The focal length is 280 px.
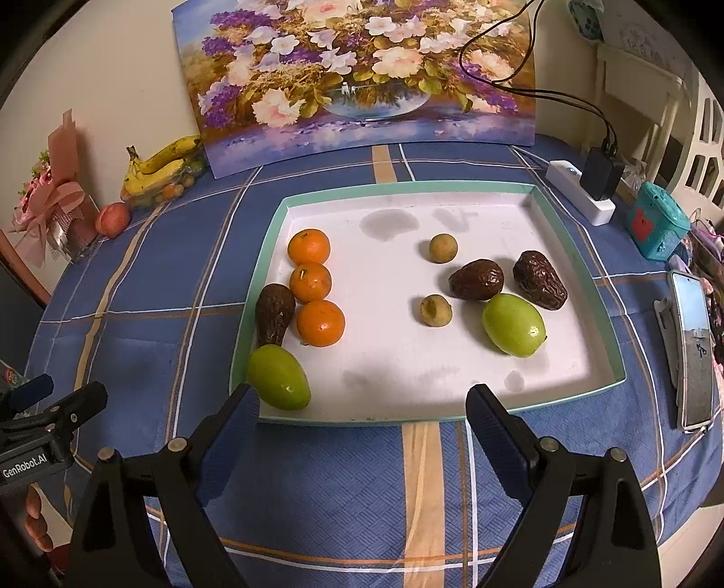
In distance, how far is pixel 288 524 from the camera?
14.2 centimetres

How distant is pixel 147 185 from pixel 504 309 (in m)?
0.598

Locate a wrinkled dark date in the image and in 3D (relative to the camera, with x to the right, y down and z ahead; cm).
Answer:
[274,312], at (-6.6, 0.2, 20.6)

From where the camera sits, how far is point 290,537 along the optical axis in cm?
13.6

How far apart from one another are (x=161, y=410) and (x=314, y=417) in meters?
0.154

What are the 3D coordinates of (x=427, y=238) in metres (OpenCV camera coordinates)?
(0.065, -0.070, 0.258)

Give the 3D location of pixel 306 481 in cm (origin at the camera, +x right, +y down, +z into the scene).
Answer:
(-3.7, 11.6, 15.9)

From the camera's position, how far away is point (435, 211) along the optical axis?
0.279 metres

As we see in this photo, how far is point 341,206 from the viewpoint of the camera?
291 mm

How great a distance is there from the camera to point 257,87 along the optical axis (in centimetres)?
31.1

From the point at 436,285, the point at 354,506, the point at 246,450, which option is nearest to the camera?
the point at 354,506

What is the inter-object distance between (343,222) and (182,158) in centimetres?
39.3

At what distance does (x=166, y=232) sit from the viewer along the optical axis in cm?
35.2

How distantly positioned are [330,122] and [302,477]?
0.460 metres

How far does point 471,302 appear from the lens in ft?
0.704

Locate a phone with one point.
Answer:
(693, 358)

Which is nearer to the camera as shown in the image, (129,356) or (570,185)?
(129,356)

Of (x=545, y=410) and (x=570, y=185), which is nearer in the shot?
(x=545, y=410)

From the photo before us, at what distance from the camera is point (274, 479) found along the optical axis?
161 mm
